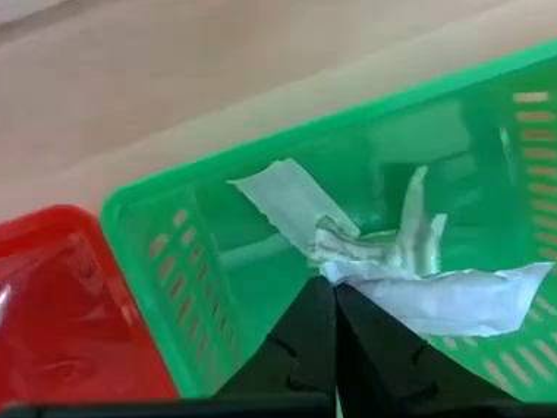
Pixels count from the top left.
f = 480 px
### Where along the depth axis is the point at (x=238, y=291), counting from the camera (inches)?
7 inches

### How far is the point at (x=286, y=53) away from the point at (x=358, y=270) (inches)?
4 inches

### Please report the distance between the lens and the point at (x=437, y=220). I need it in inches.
7 inches

